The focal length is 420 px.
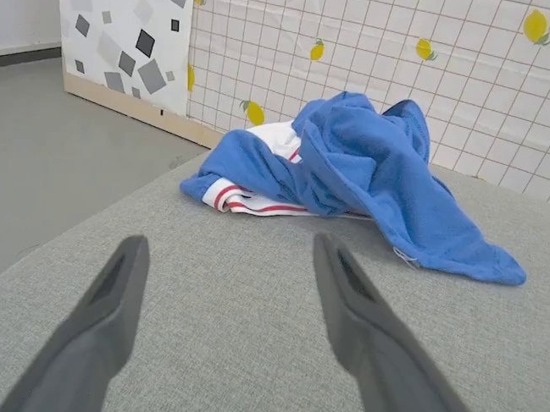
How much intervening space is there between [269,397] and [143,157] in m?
1.080

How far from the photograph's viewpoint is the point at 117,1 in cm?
120.1

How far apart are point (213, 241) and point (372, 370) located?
0.250m

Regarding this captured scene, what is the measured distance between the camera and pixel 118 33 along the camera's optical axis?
1.246 meters

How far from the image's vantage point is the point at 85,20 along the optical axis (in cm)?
128.1

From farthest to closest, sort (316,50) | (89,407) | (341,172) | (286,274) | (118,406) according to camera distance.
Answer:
(316,50)
(341,172)
(286,274)
(118,406)
(89,407)

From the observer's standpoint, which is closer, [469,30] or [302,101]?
[469,30]

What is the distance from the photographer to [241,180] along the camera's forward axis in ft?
1.146

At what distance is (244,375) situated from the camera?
225mm

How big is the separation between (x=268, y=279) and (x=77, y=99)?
4.816 ft

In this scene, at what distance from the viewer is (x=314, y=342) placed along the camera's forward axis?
250 millimetres

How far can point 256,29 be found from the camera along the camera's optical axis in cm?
106.8

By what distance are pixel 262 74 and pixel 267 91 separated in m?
0.048

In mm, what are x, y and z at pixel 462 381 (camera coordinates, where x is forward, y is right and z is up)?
(245, 105, -100)

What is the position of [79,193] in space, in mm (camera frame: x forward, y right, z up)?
(997, -496, 35)

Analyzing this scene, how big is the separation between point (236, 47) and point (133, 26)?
356mm

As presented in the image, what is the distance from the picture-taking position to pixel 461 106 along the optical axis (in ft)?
3.133

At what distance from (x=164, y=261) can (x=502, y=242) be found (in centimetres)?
28.9

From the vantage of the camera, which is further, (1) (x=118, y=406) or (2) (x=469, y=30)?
(2) (x=469, y=30)

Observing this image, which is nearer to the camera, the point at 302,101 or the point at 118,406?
the point at 118,406

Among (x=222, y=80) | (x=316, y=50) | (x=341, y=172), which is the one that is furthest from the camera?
(x=222, y=80)

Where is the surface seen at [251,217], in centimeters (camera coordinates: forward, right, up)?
(35.1, -2.0, -0.9)

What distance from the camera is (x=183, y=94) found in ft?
4.072
